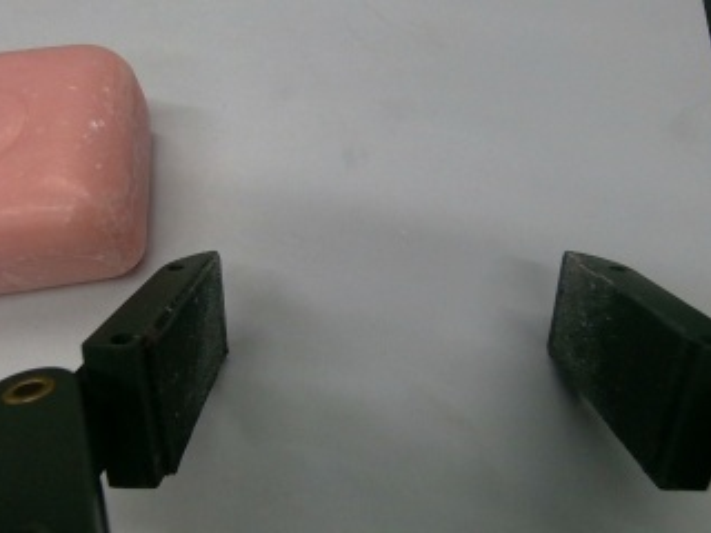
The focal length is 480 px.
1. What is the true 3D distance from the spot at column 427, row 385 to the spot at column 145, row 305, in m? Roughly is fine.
0.06
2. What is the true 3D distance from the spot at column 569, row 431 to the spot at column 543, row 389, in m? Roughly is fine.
0.01
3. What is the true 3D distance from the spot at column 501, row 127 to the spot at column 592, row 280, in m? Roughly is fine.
0.07
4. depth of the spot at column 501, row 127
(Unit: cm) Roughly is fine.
14
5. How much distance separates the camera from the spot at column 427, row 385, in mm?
103
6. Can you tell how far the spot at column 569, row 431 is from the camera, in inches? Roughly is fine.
4
